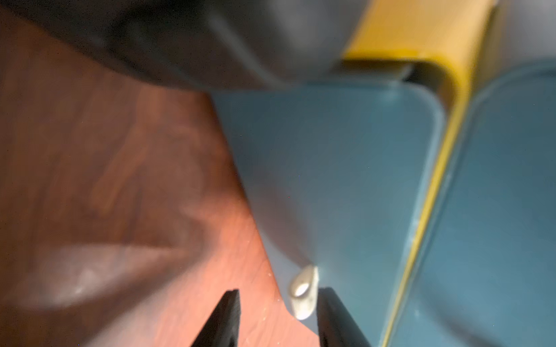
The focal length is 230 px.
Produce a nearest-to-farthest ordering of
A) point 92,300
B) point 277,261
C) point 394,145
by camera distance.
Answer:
point 394,145
point 92,300
point 277,261

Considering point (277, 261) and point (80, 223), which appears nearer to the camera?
point (80, 223)

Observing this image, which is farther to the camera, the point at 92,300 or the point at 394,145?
the point at 92,300

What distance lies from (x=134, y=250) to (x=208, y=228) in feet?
0.098

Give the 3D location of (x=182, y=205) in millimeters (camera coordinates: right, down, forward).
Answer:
(-37, 12, 89)

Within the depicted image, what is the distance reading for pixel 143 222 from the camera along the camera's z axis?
0.258 ft

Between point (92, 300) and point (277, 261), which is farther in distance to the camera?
point (277, 261)

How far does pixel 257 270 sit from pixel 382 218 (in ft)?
0.321

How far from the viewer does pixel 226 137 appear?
0.312ft

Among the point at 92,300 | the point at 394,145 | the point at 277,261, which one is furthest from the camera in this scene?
the point at 277,261

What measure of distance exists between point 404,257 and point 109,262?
0.094 meters

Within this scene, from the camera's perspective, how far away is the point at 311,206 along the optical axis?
8.4cm

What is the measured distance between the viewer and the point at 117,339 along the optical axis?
0.271 ft

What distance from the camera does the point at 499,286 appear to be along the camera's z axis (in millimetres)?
62

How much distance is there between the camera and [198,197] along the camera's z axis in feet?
0.307

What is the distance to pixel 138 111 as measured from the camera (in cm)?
6.8

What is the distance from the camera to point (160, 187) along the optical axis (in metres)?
0.080

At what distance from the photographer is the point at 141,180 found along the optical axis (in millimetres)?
74

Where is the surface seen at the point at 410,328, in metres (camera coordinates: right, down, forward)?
(0.056, 0.062, 0.096)

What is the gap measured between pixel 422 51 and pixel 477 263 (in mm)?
56

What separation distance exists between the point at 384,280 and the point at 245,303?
0.091 metres

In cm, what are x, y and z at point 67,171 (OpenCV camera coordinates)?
(-5.5, -0.1, 6.0)
